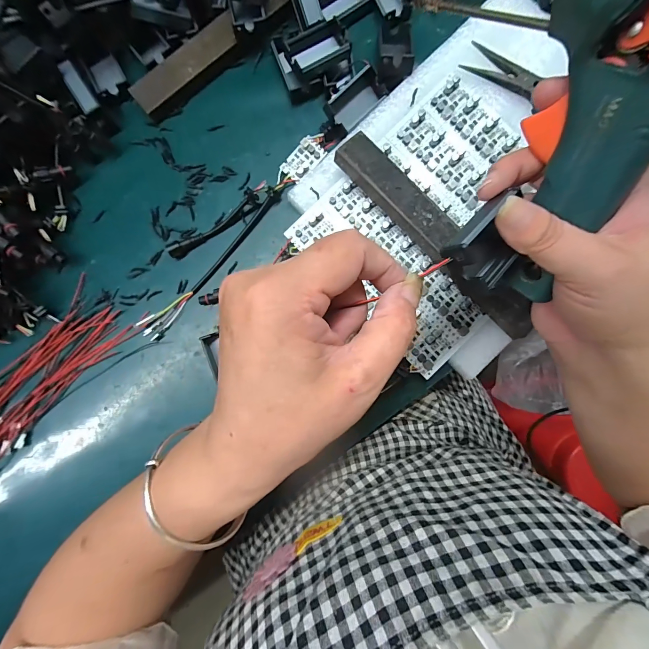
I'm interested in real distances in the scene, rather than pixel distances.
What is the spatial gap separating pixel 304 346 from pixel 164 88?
31.0 centimetres

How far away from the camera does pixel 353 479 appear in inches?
10.38

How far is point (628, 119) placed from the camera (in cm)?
13.5

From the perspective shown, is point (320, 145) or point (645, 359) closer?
point (645, 359)

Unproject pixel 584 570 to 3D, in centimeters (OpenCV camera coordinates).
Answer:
(12.2, 11.6, 15.3)

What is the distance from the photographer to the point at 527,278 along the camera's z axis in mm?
189

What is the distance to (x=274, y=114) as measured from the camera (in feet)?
1.020

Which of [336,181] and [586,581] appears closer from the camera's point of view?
[586,581]

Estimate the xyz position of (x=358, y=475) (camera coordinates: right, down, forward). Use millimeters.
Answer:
(27, 122, 265)

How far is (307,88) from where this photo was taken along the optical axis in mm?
299

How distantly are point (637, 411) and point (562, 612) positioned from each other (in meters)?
0.127

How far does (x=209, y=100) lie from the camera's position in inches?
12.24

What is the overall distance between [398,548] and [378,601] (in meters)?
0.027

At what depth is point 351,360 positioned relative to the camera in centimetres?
13.1

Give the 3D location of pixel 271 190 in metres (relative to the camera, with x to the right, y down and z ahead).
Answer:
(-0.047, -0.119, 0.296)

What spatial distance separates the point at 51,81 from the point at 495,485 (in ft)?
1.495

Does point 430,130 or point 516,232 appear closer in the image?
point 516,232

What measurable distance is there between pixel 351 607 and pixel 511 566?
0.079m

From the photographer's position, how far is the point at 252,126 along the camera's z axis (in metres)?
0.311

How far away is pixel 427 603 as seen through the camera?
0.149 metres

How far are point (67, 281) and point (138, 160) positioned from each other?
5.07 inches

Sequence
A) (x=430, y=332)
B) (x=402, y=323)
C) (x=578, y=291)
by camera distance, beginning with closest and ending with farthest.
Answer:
(x=402, y=323)
(x=578, y=291)
(x=430, y=332)

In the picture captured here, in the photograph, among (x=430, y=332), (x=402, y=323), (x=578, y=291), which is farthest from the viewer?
(x=430, y=332)
